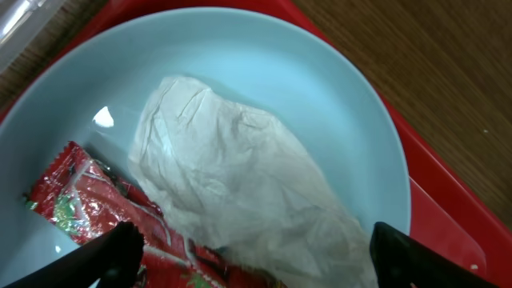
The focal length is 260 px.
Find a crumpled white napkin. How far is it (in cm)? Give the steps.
Location: (232, 176)
Endpoints: (227, 259), (294, 135)
Size in pixels = sqrt((294 - 227)^2 + (259 - 135)^2) = 141 px
Actual size ≈ 6.9 cm
Depth = focal length * actual size / size in pixels = 260 * 6.9 / 141 = 12.7 cm
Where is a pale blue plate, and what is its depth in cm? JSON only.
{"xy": [320, 88], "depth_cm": 12.9}
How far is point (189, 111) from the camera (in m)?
0.122
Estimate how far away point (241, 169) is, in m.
0.128
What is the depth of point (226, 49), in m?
0.119
